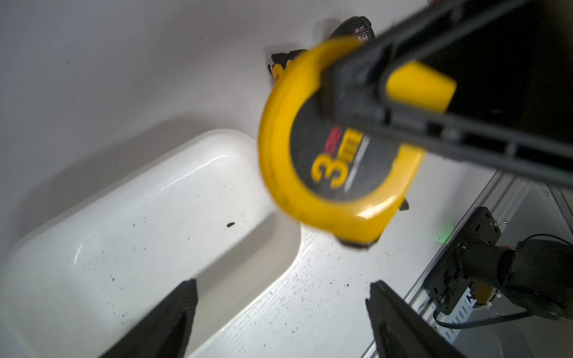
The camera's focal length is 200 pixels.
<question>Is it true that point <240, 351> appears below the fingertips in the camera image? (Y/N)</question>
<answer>Y.</answer>
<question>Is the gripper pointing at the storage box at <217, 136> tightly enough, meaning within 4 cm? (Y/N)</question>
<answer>N.</answer>
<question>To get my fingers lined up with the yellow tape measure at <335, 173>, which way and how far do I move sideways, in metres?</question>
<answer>Maybe 0.017 m right.</answer>
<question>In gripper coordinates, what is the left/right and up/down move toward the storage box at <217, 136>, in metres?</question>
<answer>The gripper should go 0.068 m left and 0.028 m up.</answer>
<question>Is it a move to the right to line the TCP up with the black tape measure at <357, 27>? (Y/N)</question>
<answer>Y.</answer>
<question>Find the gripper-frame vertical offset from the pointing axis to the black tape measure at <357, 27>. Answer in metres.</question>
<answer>Go 0.134 m up.</answer>
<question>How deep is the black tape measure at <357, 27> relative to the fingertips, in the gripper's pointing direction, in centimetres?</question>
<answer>The black tape measure at <357, 27>: 27.9 cm.</answer>
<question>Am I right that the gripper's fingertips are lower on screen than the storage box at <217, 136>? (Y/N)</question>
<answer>Y.</answer>
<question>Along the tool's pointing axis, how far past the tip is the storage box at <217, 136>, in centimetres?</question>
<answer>Roughly 13.8 cm.</answer>
